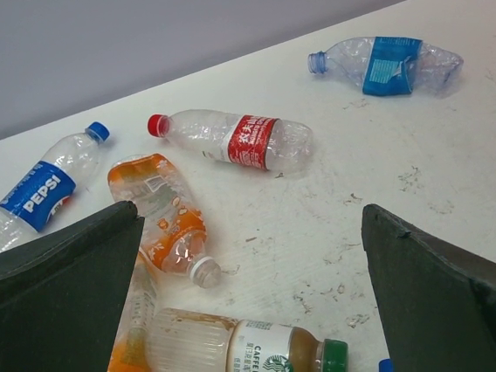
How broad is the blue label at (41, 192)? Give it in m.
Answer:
0.073 m
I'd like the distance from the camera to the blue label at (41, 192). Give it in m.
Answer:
0.473 m
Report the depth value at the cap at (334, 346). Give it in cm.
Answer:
29.9 cm
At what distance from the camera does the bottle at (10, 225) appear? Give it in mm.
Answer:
457 mm
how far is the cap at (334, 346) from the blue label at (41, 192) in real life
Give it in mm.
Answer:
393 mm
